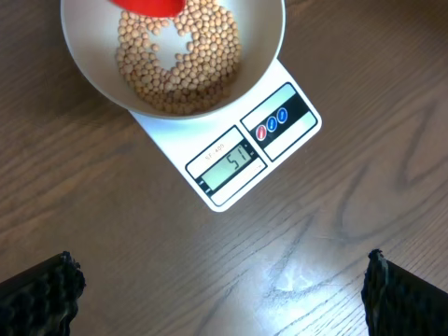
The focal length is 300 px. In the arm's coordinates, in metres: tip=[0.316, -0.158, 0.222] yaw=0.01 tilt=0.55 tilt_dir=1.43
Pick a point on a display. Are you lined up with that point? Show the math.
Display: pixel (236, 159)
Spot straight below the gripper: (205, 218)
Gap right in the image ~ 0.031 m
Gap up in the image ~ 0.062 m
Image right, in the arm's axes = (cos(yaw), sin(yaw)) = (cos(0.01), sin(0.01)) = (1.000, 0.010)
Image up, in the arm's axes = (-sin(yaw), cos(yaw)) = (-0.010, 1.000)
Move = gap right * image right + gap up * image up = 0.031 * (1.000, 0.010) + 0.062 * (-0.010, 1.000) = (0.030, 0.062) m
Target = tip + move = (0.316, -0.158) + (0.030, 0.062) = (0.346, -0.096) m
Length of the move = sqrt(0.030**2 + 0.062**2) = 0.069 m
Lined up (within 0.02 m)? 0.069 >= 0.02, so no
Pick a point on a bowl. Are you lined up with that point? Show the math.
Bowl: pixel (91, 17)
Spot straight below the gripper: (205, 218)
Gap right in the image ~ -0.098 m
Gap up in the image ~ 0.170 m
Image right, in the arm's axes = (cos(yaw), sin(yaw)) = (cos(0.01), sin(0.01)) = (1.000, 0.010)
Image up, in the arm's axes = (-sin(yaw), cos(yaw)) = (-0.010, 1.000)
Move = gap right * image right + gap up * image up = -0.098 * (1.000, 0.010) + 0.170 * (-0.010, 1.000) = (-0.100, 0.169) m
Target = tip + move = (0.316, -0.158) + (-0.100, 0.169) = (0.216, 0.011) m
Length of the move = sqrt((-0.100)**2 + 0.169**2) = 0.196 m
Lined up (within 0.02 m)? 0.196 >= 0.02, so no
